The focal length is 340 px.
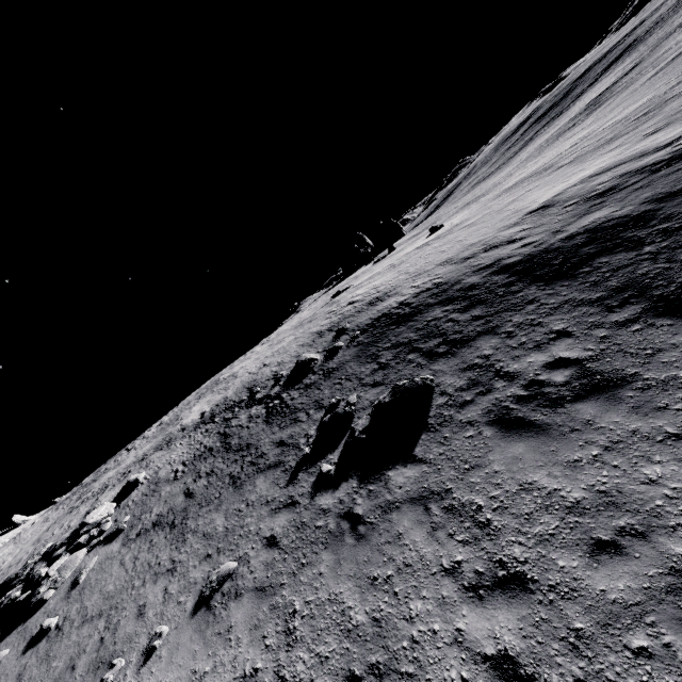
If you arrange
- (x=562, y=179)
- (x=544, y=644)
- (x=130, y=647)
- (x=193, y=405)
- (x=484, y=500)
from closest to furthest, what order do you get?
(x=544, y=644) → (x=484, y=500) → (x=130, y=647) → (x=562, y=179) → (x=193, y=405)

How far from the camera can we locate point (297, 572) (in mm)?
7438

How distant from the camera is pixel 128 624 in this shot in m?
8.96

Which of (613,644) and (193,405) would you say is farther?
(193,405)

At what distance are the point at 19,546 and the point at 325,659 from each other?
2737cm

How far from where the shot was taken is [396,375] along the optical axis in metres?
11.8

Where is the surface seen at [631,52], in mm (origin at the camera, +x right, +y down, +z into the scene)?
(41886, -41579, 49188)

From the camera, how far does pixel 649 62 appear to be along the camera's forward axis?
35.1m

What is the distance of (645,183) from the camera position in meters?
11.8

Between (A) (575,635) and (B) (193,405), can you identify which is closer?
(A) (575,635)

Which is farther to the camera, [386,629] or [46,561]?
[46,561]

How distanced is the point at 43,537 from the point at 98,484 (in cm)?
542

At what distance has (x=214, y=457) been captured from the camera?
14844 mm

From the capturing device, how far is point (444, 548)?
6008 mm

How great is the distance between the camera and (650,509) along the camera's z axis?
465cm

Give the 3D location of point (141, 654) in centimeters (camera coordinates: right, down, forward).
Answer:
(-463, 727, 789)

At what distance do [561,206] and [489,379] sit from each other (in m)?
11.2

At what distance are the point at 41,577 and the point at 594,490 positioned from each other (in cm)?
1866

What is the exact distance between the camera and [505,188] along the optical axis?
32656mm

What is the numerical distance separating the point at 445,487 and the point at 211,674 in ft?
19.0

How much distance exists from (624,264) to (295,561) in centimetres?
1117

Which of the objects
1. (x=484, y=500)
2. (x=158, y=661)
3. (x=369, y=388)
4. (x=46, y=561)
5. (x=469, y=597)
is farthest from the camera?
(x=46, y=561)

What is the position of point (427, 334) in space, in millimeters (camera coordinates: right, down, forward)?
(3281, -262, 12883)
